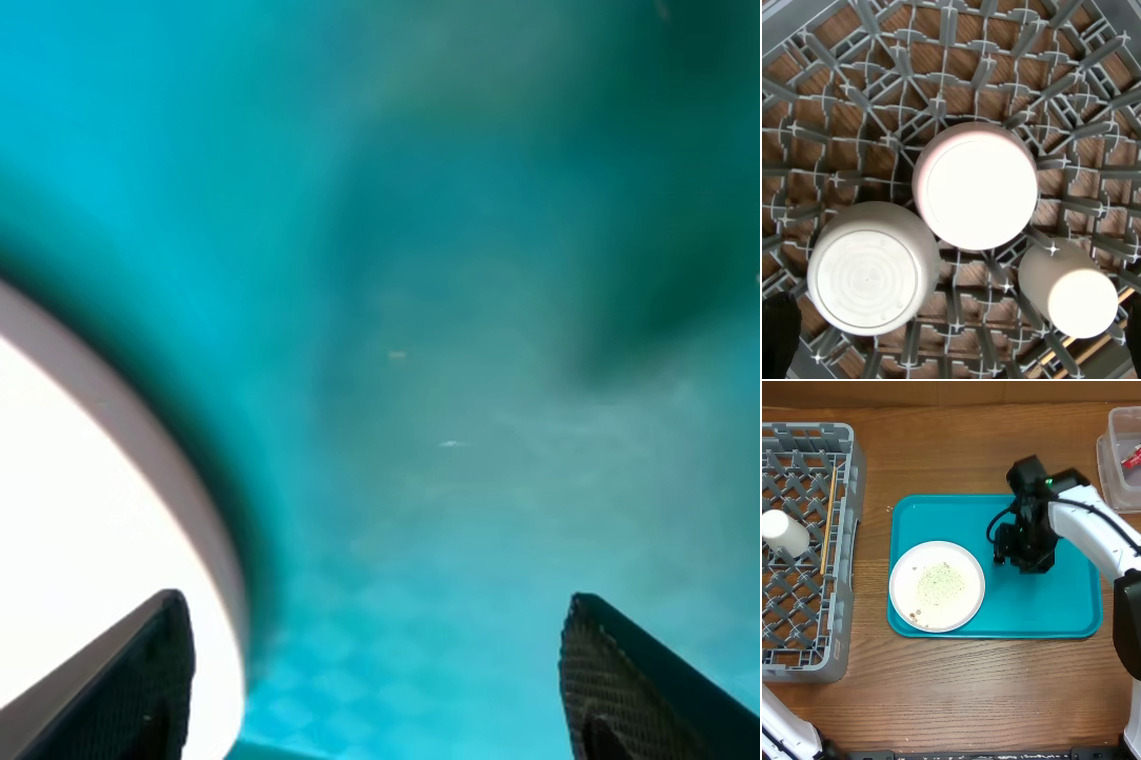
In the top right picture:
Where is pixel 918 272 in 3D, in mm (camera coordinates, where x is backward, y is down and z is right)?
(-283, 68, -27)

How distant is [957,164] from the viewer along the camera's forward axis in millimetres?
274

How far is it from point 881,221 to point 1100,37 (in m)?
0.295

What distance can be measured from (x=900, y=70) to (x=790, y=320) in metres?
0.290

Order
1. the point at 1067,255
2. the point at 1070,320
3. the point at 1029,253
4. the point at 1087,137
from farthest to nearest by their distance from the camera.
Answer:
the point at 1087,137 > the point at 1029,253 > the point at 1067,255 > the point at 1070,320

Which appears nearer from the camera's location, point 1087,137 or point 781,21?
point 781,21

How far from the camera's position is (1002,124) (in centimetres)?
35.5

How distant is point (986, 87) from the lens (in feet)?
1.180

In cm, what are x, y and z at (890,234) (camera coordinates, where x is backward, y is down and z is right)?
(-28.1, 3.6, -5.0)

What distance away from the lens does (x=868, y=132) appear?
0.359 meters

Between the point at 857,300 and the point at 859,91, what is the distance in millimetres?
208

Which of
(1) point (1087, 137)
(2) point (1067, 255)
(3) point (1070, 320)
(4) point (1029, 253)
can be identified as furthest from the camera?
(1) point (1087, 137)

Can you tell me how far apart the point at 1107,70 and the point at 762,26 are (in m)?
0.347

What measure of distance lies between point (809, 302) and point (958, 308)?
16.1 centimetres

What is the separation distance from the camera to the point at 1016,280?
372 mm

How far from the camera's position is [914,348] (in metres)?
0.334

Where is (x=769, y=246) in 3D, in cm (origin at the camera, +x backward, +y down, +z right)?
(-34.4, 5.7, -17.9)

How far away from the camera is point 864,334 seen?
0.286m

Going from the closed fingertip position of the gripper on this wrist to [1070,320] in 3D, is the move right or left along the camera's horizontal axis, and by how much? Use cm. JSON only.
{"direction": "right", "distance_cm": 9.3}

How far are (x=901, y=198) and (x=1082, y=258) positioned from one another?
0.610ft

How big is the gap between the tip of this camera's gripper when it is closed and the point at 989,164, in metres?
0.190

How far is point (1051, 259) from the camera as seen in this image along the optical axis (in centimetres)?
30.0

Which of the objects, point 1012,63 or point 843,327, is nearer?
point 843,327

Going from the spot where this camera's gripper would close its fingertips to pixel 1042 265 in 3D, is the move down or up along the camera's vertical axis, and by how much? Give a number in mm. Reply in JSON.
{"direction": "down", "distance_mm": 34}

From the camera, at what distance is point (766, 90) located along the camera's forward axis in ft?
1.083

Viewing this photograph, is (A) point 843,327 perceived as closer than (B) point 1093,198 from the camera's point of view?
Yes

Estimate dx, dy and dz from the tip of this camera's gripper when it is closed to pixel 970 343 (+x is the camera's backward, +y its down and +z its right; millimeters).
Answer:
(-283, 137, 19)
